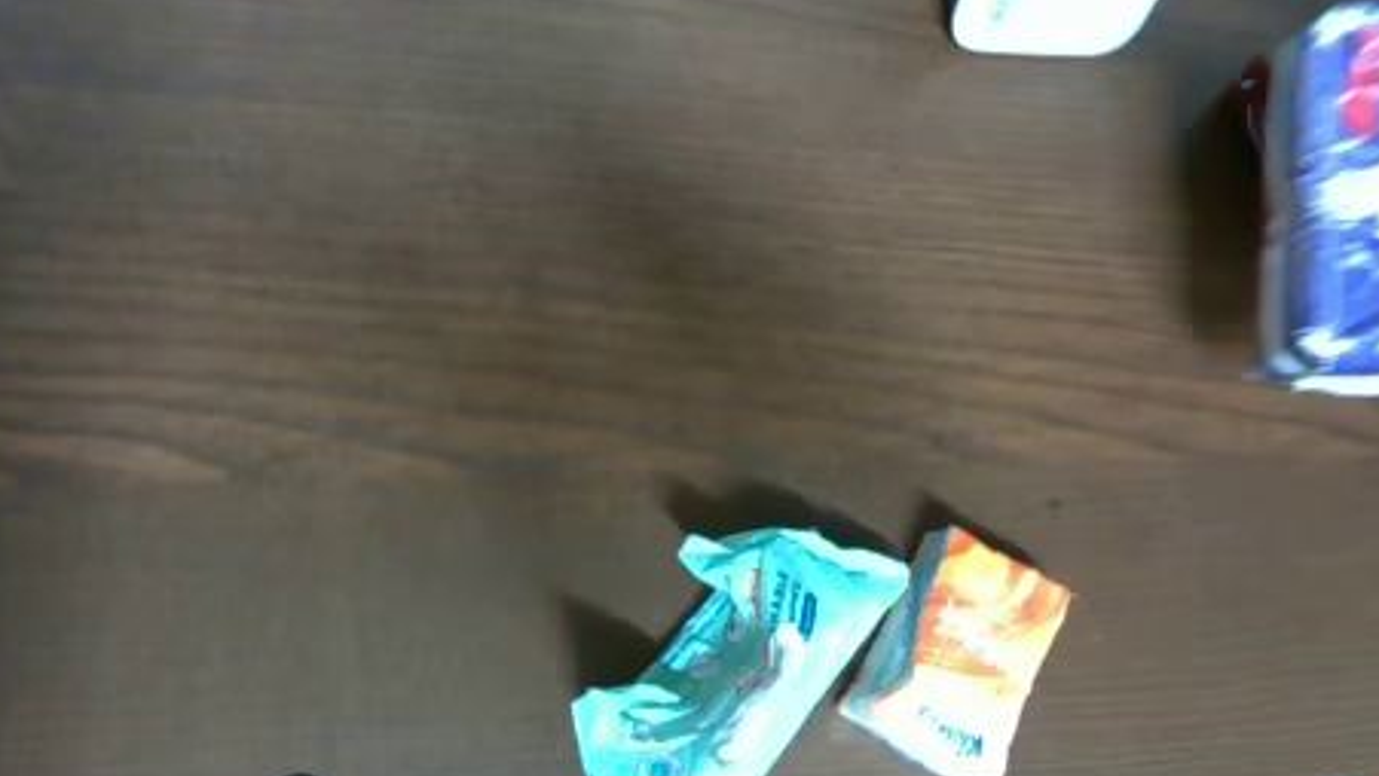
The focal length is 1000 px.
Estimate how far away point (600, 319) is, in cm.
36.2
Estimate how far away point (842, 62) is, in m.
0.414
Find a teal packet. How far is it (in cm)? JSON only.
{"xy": [689, 731], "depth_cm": 29.5}
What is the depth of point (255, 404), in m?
0.328
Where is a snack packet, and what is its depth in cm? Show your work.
Pixel: (940, 691)
Edge pixels: (914, 757), (1012, 561)
Size in the image = sqrt((1012 - 914)**2 + (757 - 561)**2) = 219 px
Real size ~ 7.3 cm
Distance = focal length * real size / size in the image = 1000 * 7.3 / 219 = 33.3 cm
